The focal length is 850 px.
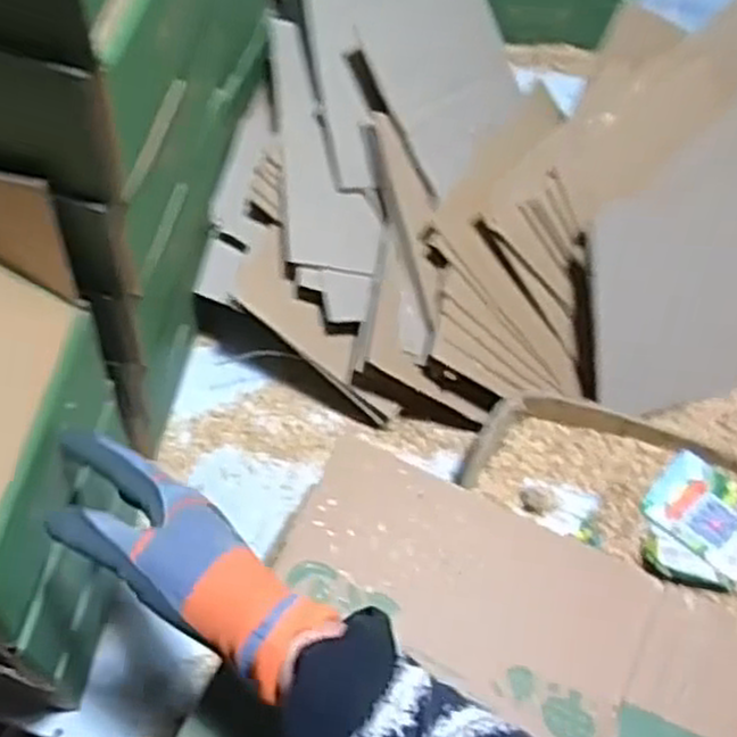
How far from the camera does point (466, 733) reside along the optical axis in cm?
37.0

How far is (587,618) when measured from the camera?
0.594 meters

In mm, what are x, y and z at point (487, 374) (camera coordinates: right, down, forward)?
(98, 9, 754)

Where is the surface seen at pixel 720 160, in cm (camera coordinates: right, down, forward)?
(28.9, -16.6, 79.5)

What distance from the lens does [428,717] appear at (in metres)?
0.373

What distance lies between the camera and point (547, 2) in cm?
105.0

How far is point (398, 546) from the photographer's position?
0.602 m

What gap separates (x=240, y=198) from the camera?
779mm

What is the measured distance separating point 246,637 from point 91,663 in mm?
321

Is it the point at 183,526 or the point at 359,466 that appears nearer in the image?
the point at 183,526

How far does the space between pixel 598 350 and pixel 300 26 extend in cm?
38.2

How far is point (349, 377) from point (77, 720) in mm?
370

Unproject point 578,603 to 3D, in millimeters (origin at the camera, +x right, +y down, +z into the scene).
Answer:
(144, 165, 597)

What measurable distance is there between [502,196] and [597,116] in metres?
0.109

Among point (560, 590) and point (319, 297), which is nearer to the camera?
point (560, 590)

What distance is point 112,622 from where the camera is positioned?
66.9 centimetres

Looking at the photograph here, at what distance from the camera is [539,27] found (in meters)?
1.093

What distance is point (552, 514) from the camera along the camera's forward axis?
70.4 cm

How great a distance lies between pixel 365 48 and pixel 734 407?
457mm

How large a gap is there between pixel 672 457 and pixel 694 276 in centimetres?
17.1

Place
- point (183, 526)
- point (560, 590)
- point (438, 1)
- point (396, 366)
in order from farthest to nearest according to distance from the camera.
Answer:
point (438, 1) > point (396, 366) > point (560, 590) > point (183, 526)

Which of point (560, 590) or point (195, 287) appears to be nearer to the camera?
point (560, 590)

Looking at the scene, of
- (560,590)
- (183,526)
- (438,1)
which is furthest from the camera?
(438,1)
